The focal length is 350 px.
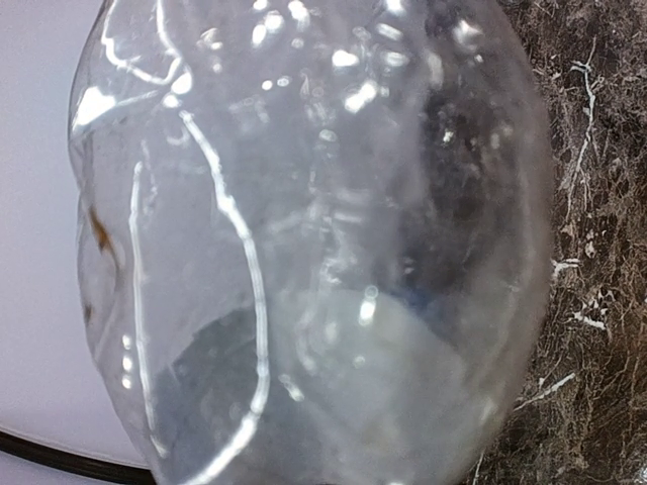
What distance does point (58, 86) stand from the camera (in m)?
0.460

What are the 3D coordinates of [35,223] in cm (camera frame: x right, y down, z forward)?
(-47.8, -3.3, 45.8)

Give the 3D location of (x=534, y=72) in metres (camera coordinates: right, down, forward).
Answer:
(0.293, -0.229, 0.361)

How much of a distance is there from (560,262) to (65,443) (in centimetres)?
84.2

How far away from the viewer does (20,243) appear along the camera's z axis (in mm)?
448

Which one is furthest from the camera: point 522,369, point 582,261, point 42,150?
point 42,150

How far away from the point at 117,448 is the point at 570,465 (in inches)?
27.61

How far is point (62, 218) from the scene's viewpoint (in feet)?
1.564

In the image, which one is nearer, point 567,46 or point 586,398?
point 586,398

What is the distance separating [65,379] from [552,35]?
93.4 centimetres

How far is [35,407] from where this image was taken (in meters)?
0.452

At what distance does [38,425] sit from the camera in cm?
45.1

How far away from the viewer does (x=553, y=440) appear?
25.0 centimetres

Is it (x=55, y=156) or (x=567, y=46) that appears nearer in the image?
(x=567, y=46)

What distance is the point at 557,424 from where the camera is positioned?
9.93 inches

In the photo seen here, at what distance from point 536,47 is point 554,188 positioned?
212 millimetres

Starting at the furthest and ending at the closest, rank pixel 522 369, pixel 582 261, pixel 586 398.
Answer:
pixel 522 369, pixel 582 261, pixel 586 398

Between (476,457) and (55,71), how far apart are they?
34.84 inches

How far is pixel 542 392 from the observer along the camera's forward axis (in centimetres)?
28.3

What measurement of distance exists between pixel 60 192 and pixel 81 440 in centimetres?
46.0

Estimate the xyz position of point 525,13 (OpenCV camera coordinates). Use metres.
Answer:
(0.313, -0.343, 0.372)

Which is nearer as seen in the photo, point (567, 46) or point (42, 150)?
point (567, 46)

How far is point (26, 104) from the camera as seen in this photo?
44.1cm
